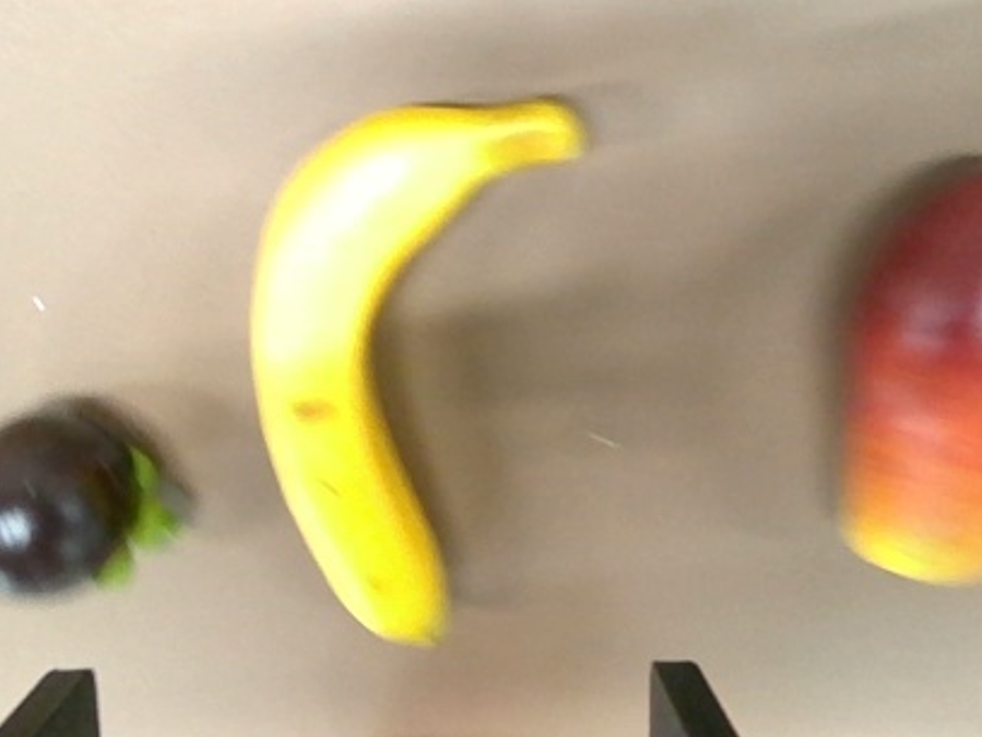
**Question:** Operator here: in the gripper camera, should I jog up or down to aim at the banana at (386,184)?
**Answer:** Up

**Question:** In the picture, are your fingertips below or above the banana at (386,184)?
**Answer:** Below

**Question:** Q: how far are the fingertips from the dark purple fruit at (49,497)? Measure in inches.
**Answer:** About 6.6 inches

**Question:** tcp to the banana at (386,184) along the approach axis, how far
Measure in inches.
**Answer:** About 3.6 inches

